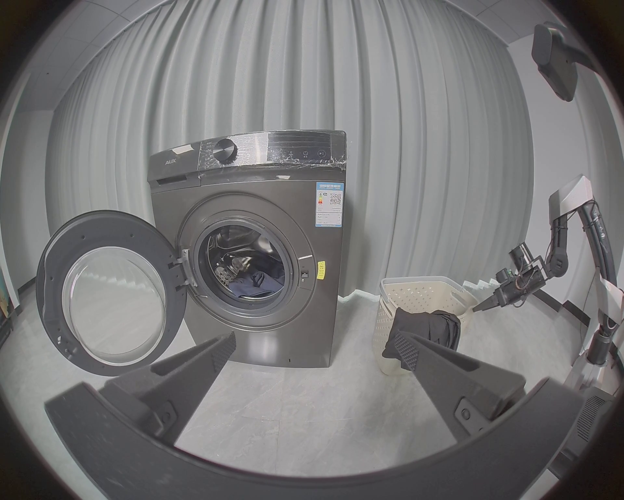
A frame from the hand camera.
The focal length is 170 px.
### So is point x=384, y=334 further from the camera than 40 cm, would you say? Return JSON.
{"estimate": true}

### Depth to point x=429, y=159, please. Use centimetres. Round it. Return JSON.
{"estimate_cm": 87}

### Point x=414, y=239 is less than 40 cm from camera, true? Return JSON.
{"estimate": false}

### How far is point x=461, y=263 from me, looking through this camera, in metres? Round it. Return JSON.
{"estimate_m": 1.08}

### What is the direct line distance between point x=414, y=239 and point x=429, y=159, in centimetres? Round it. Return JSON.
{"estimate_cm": 54}

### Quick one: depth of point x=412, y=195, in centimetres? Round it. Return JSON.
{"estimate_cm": 92}

